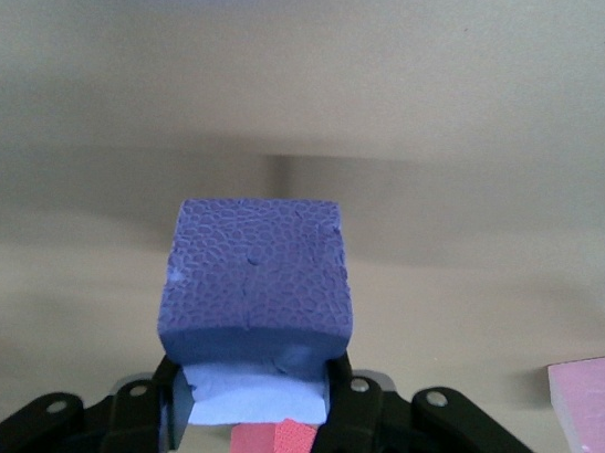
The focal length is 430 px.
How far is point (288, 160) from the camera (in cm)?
20.0
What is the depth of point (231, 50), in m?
0.168
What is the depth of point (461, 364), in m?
0.303
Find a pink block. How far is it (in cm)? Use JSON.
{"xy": [593, 391], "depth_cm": 27.9}
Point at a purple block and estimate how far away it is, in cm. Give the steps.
Position in the image: (257, 292)
Edges: (166, 283), (347, 287)
Span in the image = sqrt((347 - 166)^2 + (287 - 283)^2) = 181 px
True span ≈ 5.6 cm
Depth = focal length * true span / span in the image = 430 * 5.6 / 181 = 13.3 cm
